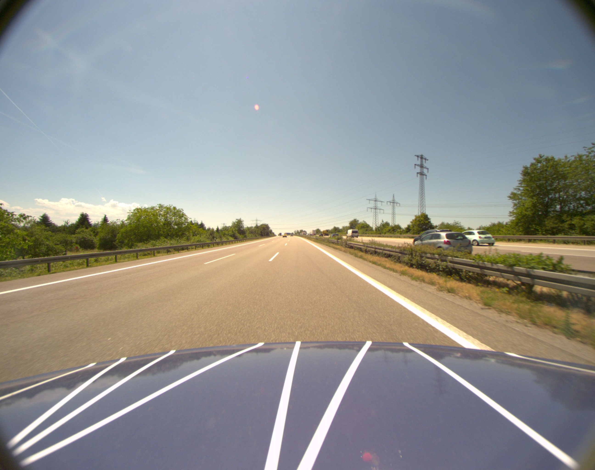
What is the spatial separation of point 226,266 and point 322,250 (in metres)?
9.87

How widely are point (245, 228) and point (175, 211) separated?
78.0 ft

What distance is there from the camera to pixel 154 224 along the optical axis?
4753 centimetres

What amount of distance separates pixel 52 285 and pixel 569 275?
1549 cm

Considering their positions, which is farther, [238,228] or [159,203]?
[238,228]

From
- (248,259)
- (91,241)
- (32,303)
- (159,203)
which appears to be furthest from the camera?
(91,241)

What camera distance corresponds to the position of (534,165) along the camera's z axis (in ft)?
72.5

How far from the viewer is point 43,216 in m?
76.1

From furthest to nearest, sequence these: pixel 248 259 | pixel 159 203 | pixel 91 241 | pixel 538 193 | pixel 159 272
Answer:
pixel 91 241, pixel 159 203, pixel 538 193, pixel 248 259, pixel 159 272

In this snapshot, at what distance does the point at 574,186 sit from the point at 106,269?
3911cm

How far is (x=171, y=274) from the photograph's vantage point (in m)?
9.76

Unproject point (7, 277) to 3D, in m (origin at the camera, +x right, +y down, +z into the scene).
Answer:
(-14.95, 2.03, 10.73)

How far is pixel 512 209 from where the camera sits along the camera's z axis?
26350 millimetres

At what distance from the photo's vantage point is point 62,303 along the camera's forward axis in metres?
5.78

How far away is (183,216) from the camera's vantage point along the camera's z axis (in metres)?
53.9

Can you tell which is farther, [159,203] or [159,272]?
[159,203]

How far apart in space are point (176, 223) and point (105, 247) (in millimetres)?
18009

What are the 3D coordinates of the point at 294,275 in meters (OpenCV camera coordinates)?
(-0.17, 1.54, 8.49)

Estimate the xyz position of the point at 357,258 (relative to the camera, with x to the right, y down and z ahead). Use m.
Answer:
(3.59, 1.31, 12.82)

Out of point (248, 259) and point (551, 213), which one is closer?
point (248, 259)

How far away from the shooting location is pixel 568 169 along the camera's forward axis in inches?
801

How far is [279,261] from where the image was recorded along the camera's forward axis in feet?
41.1

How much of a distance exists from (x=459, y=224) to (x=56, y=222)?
147 meters
